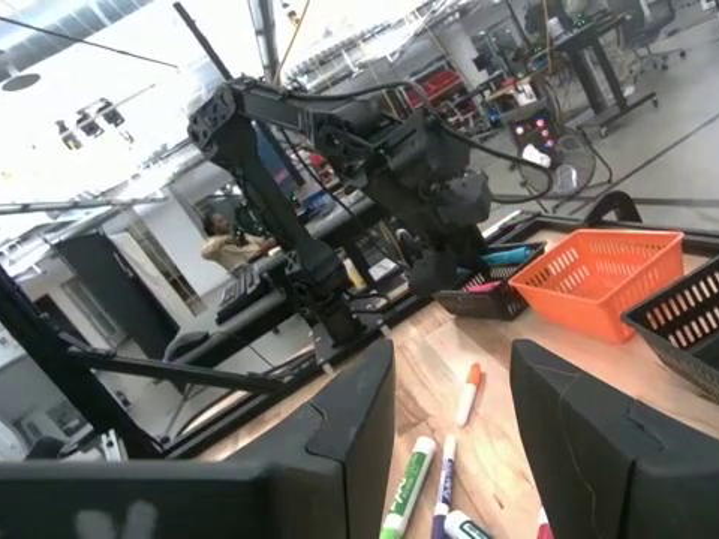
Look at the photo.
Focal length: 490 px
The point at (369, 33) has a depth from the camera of 374.6 centimetres.
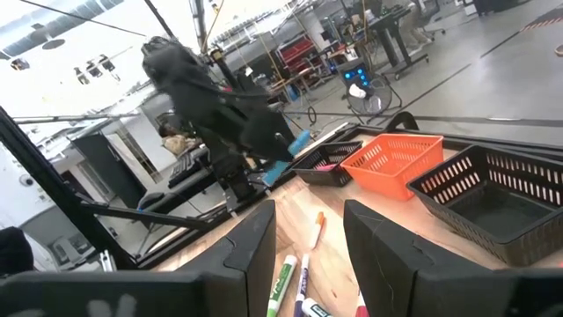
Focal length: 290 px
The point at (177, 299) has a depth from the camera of 3.6 centimetres.
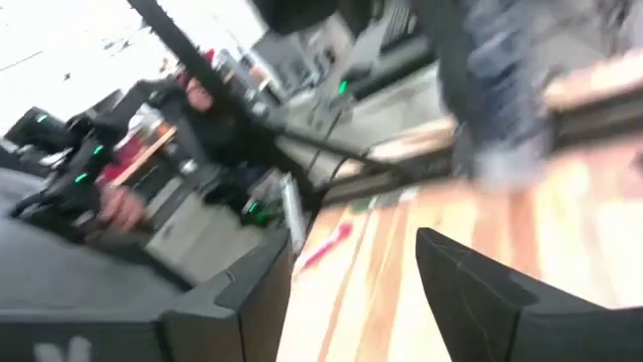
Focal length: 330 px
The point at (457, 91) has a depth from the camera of 40.4 centimetres.
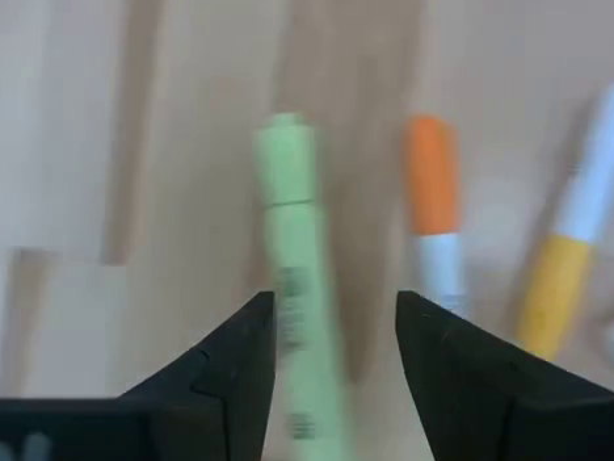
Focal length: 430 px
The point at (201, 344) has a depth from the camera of 7.4 centimetres.
